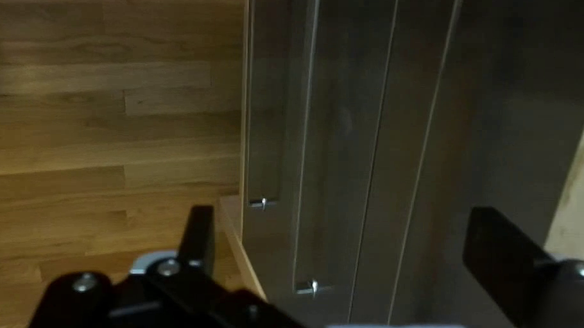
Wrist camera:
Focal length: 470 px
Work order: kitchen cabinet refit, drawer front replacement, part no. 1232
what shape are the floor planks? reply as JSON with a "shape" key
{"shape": "rectangular"}

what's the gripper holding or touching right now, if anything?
nothing visible

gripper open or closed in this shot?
The gripper is open.

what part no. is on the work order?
part no. 1232

For this image, determine the depth of the handle near x=314, y=287.
about 59.2 centimeters

